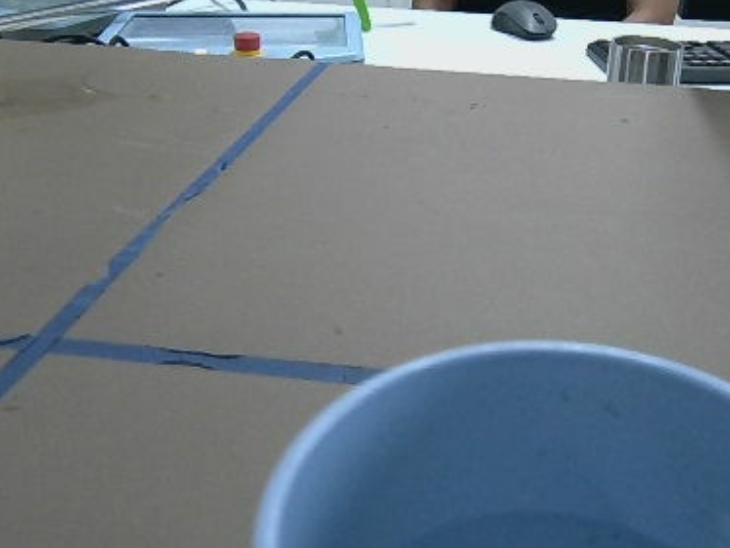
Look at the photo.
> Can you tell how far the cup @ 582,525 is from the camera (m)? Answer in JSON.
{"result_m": 0.15}
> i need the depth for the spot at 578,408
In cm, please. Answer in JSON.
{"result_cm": 14}
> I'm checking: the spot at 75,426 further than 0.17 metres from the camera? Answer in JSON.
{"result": true}
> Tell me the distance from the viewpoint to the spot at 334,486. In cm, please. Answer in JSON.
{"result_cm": 13}
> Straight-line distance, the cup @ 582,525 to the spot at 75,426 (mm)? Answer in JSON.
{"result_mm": 196}
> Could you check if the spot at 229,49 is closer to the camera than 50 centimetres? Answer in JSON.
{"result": false}
